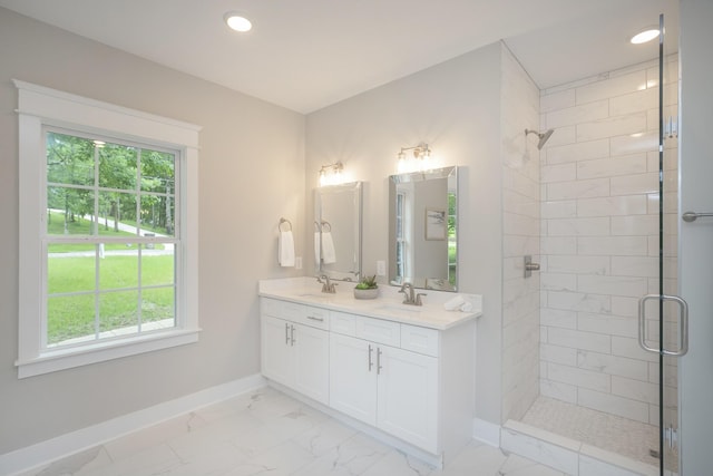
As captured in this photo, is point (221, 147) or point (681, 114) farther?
point (221, 147)

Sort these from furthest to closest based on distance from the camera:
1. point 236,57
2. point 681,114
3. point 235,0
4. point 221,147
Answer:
1. point 221,147
2. point 236,57
3. point 235,0
4. point 681,114

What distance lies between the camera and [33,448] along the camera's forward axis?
6.82ft

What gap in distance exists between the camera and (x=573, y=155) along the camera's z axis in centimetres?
278

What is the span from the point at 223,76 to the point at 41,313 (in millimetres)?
2120

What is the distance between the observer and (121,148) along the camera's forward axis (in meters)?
2.55

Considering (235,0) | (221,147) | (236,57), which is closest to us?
(235,0)

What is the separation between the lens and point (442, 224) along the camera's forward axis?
8.40 ft

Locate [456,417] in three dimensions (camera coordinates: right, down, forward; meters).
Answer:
(0.63, 1.14, 2.19)

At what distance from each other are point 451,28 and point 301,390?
2861 mm

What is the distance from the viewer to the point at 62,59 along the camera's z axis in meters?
2.20

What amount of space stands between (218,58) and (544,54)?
2351mm

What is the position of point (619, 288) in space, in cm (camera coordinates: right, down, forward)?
(197, 38, 258)

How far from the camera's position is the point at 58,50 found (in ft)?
7.16

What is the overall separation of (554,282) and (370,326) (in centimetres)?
164

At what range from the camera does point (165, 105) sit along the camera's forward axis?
267 cm

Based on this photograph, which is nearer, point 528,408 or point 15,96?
point 15,96

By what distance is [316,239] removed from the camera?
350cm

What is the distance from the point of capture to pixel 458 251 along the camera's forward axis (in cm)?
248

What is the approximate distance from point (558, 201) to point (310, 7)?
2.36 meters

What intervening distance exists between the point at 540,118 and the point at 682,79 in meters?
1.45

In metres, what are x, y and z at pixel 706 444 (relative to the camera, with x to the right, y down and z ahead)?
(1.49, 0.88, 1.47)
